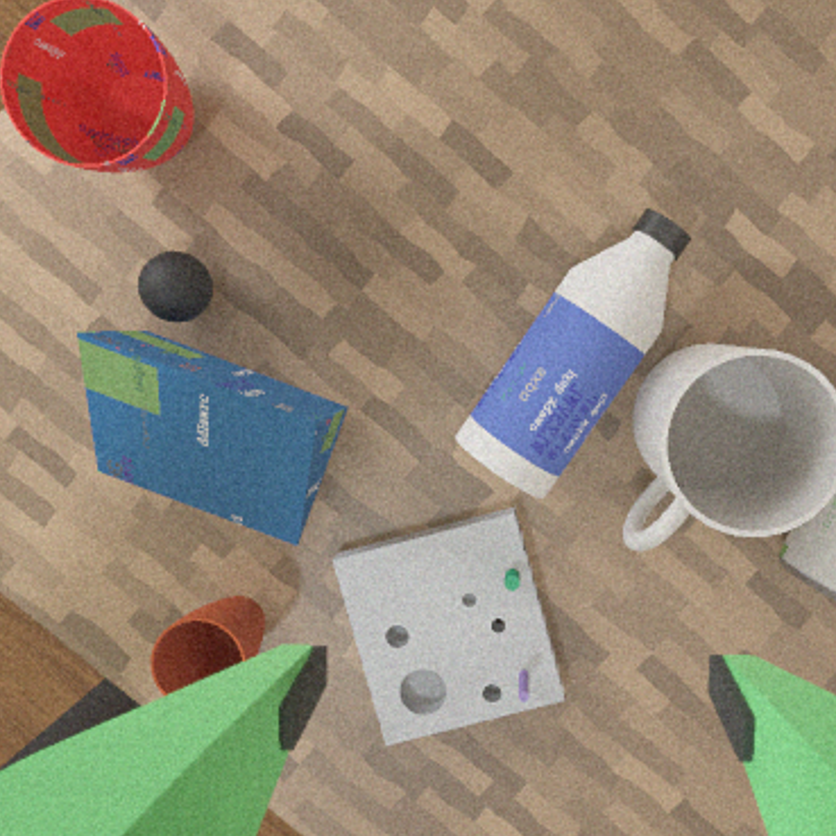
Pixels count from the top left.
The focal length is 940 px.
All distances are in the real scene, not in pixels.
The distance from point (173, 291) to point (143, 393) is 6.0 cm.
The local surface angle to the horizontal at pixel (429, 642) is 0 degrees.
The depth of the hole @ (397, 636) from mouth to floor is 1.3 cm.
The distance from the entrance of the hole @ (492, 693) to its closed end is 1.2 cm.
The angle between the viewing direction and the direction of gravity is 9 degrees.
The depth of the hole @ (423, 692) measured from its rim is 1.4 cm.
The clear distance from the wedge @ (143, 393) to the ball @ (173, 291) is 1.2 cm.
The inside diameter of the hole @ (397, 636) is 1.4 cm.
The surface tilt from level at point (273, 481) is 44 degrees.
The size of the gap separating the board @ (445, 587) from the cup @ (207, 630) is 4.9 cm.
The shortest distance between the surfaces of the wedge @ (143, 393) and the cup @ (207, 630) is 3.9 cm.
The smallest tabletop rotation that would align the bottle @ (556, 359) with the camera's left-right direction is 56 degrees.
